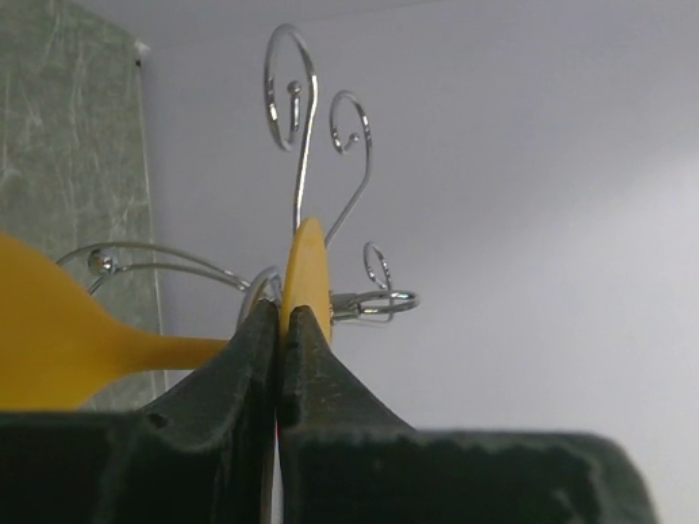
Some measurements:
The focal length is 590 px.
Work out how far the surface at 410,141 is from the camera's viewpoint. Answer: 74.5 cm
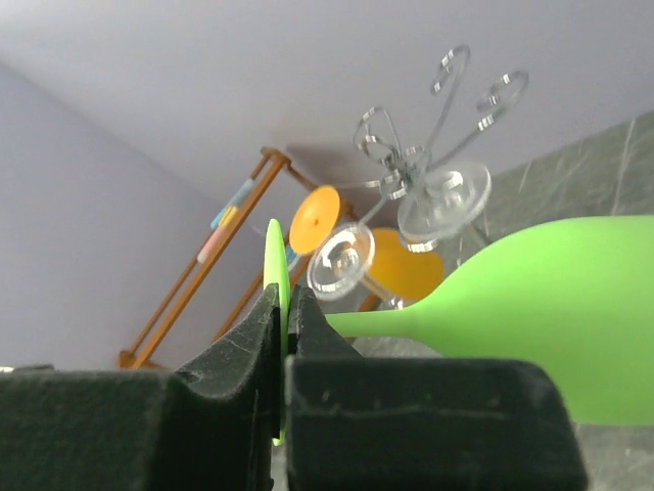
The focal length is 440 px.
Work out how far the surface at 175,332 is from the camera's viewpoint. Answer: 91.6 cm
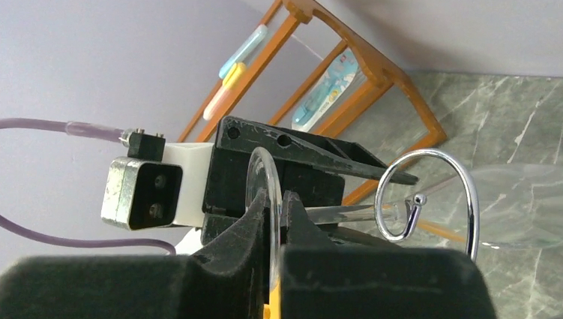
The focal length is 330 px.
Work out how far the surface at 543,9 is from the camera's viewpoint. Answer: 31.7 cm
